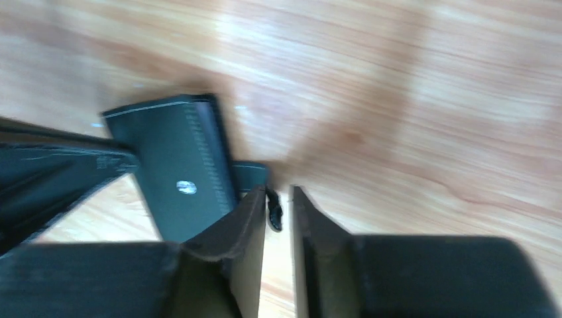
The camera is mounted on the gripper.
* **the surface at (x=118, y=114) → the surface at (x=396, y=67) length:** 153 millimetres.
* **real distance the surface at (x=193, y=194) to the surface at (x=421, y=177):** 127 millimetres.
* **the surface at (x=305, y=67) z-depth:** 135 millimetres.
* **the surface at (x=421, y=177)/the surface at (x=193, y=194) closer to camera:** The surface at (x=421, y=177).
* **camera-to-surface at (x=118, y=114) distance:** 168 millimetres.
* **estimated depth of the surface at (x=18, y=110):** 221 millimetres.
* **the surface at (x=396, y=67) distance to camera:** 122 millimetres.
